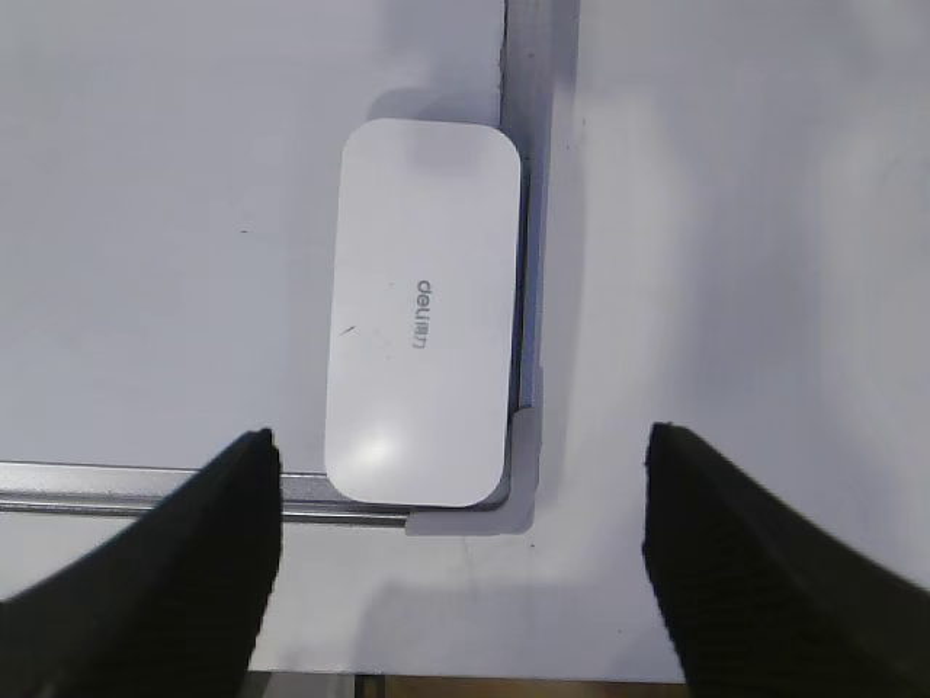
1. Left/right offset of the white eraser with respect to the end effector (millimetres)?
left 10 millimeters
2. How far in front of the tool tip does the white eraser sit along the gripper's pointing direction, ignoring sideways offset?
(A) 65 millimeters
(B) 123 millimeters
B
